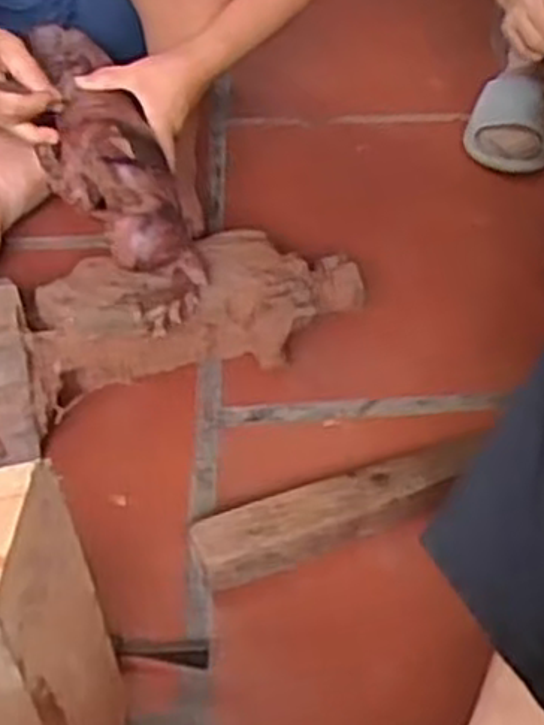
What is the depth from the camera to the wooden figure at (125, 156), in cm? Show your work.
Edges: (53, 24), (190, 288)
Physical size across the line of sight: about 25.6 cm
Size in the image = sqrt((190 - 53)^2 + (288 - 24)^2) = 297 px
Focal length: about 1000 px
Distance = focal length * physical size / size in the image = 1000 * 25.6 / 297 = 86.2 cm
